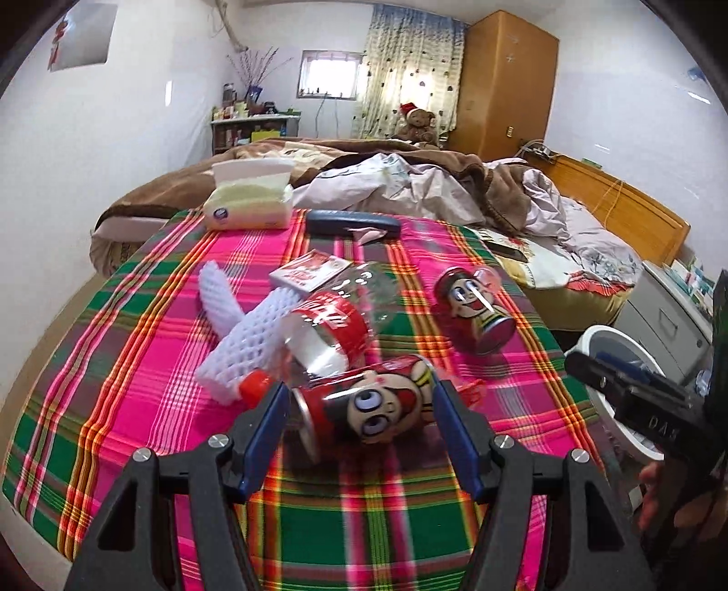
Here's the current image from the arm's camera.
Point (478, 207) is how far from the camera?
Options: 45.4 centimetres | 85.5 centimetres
85.5 centimetres
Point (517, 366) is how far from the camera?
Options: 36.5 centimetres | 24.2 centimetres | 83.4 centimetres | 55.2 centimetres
24.2 centimetres
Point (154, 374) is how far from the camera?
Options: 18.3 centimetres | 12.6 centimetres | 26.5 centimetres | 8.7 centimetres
18.3 centimetres
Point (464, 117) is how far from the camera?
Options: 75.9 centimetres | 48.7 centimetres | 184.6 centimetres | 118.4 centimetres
184.6 centimetres
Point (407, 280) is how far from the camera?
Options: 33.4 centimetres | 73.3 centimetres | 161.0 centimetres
33.4 centimetres
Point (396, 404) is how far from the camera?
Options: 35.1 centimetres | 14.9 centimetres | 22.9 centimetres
14.9 centimetres
